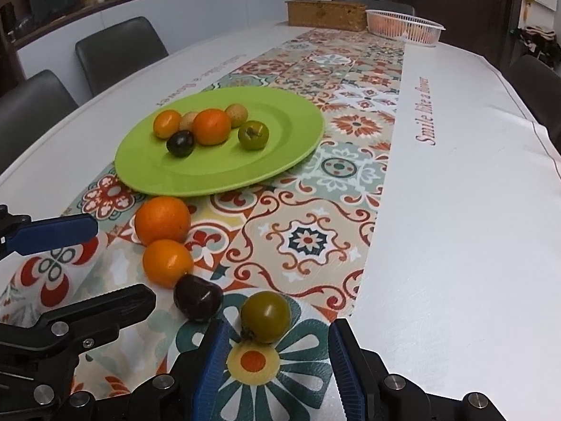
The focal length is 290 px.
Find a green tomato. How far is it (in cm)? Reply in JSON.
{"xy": [264, 313], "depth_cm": 14.5}
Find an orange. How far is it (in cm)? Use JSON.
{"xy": [167, 260], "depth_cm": 16.7}
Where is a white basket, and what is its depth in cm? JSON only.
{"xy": [394, 26], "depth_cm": 62.9}
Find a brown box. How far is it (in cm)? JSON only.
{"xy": [304, 13], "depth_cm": 73.5}
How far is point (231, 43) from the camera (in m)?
0.626
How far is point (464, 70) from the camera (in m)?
0.508
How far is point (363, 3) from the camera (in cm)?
84.7
